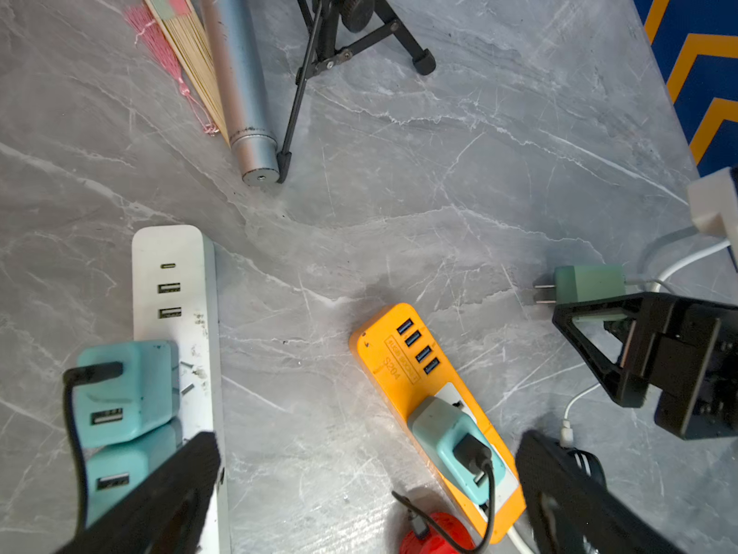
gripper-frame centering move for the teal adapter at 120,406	Left by 110 mm / down by 23 mm
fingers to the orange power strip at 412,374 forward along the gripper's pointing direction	96 mm
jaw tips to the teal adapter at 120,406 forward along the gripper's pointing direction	34 mm
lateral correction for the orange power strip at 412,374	Right
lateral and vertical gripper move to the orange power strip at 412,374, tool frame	Right by 29 mm / down by 64 mm
